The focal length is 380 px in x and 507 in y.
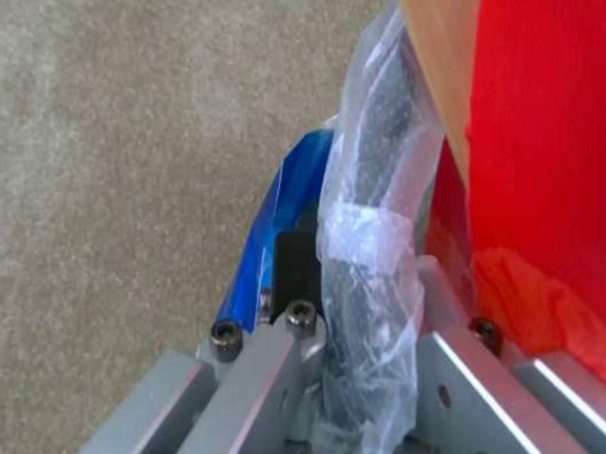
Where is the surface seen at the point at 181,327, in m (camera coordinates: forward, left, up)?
(0.363, 0.119, -0.074)

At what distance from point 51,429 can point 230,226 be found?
0.692 ft

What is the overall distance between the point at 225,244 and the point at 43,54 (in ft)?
0.86

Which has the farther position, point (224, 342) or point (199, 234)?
point (199, 234)

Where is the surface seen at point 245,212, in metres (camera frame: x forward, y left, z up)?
(0.409, 0.063, 0.012)

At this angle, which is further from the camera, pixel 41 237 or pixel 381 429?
pixel 41 237

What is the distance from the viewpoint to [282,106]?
1.493 ft

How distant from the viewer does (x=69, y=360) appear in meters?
0.33

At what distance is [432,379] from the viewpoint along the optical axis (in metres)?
0.09

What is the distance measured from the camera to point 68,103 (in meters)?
0.40

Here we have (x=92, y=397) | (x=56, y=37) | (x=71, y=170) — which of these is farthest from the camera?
(x=56, y=37)

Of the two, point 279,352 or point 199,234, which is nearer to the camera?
point 279,352

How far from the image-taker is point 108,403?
1.088ft

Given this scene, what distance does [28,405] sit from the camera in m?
0.32

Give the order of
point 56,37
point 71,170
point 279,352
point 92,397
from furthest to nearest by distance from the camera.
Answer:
point 56,37
point 71,170
point 92,397
point 279,352

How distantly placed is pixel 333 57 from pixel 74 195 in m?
0.33

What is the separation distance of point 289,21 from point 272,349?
1.527ft

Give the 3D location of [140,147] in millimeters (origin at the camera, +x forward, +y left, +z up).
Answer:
(402, 177, 65)

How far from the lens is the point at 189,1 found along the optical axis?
0.47 m

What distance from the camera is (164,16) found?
45.3cm

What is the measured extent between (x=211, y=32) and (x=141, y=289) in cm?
25.2

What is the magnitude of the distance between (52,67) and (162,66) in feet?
0.38

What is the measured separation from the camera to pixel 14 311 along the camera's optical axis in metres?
0.33
